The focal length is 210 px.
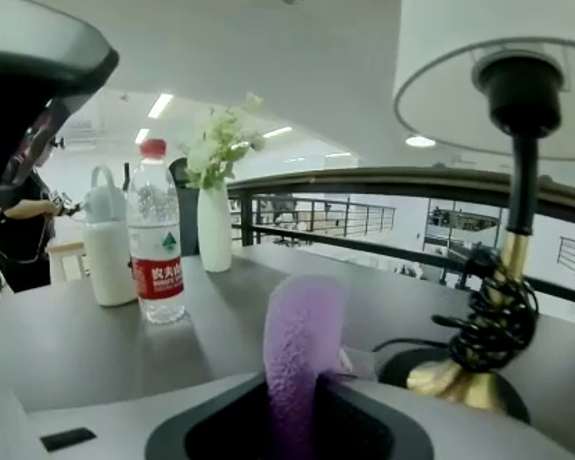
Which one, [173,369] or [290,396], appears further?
[173,369]

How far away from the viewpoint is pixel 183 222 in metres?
0.901

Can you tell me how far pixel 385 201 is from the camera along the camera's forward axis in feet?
22.321

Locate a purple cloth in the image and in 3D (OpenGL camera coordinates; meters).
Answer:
(294, 399), at (0.003, -0.077, -0.075)

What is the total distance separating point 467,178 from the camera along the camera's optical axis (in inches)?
15.97

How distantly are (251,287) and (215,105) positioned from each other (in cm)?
275.7

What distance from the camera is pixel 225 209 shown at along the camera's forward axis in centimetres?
43.0

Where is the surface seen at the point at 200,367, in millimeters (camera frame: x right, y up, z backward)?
(-86, -129, -164)

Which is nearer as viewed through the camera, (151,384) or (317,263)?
(151,384)

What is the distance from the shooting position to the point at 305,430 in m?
0.071

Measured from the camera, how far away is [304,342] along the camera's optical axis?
8.6 centimetres

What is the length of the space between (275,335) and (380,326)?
0.689 feet

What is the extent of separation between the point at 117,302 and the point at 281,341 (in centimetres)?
32.3

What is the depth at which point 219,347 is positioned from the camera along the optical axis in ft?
0.644

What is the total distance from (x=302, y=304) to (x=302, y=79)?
3.585m

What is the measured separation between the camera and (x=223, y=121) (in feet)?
1.222

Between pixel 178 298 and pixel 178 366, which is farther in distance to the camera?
pixel 178 298

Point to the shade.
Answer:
(521, 24)

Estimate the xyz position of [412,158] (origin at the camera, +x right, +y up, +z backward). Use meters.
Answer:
(3.618, 2.220, -5.624)
